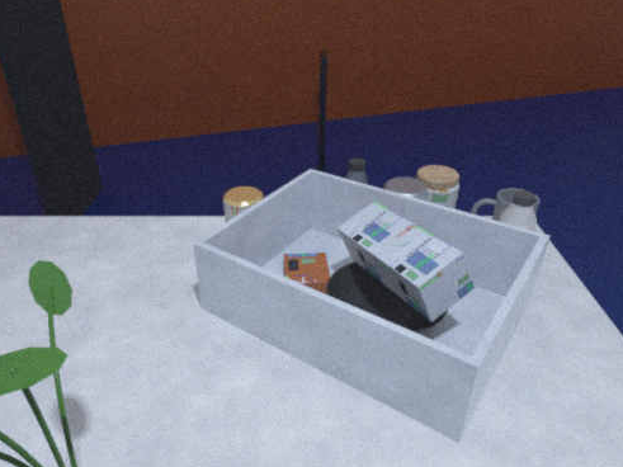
1. How far apart, point to point, are the box near [307, 269] and the surface at [209, 278]?
16.7 centimeters
2. Along the viewing direction, how far away is the surface at [501, 363]?
69.4 centimeters
3. Find the distance between the surface at [275, 223] and the surface at [287, 174].
206.2 centimeters
4. In this picture, how far from the camera is the box near [307, 269]?
81.7 centimeters
